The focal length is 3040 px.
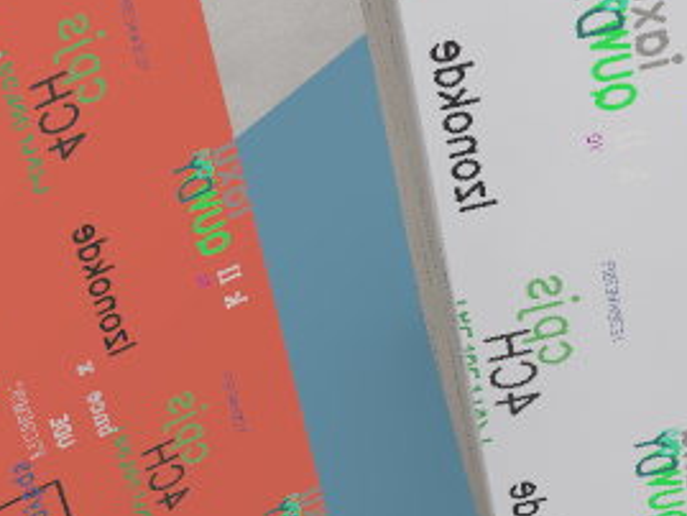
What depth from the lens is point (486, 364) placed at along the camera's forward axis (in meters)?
0.365

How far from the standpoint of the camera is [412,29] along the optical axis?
1.076 feet

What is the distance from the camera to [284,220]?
0.496m

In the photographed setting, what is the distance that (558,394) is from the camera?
0.370 metres
